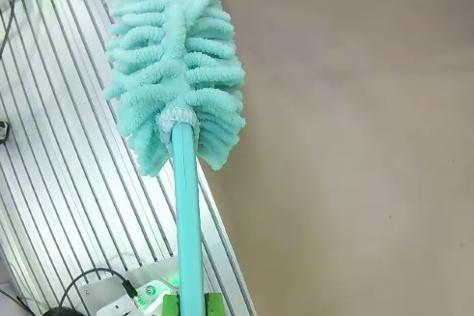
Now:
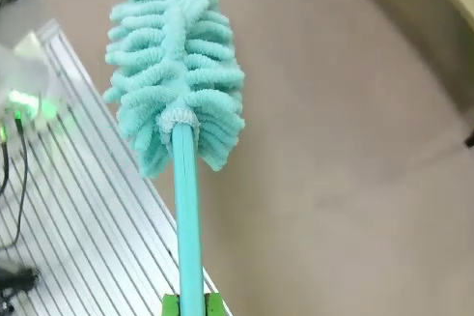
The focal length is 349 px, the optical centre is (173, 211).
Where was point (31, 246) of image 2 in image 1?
[5, 98]
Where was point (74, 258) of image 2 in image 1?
[48, 112]
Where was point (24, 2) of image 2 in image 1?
out of view
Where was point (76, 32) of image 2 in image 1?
out of view
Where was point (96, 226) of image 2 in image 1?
[76, 79]
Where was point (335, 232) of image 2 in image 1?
[340, 111]
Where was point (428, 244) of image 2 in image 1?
[441, 157]
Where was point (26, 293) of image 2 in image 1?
out of view
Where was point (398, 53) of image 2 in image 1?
out of view
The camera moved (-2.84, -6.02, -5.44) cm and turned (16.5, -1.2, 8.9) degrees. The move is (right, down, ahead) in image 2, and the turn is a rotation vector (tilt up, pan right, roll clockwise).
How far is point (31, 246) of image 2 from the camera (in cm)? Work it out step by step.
In image 1: (5, 98)
Lens distortion: too large to triangulate
Estimated depth ≈ 69.3 cm
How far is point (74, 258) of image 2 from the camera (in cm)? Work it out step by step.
In image 1: (48, 112)
Lens distortion: too large to triangulate
Estimated depth ≈ 66.0 cm
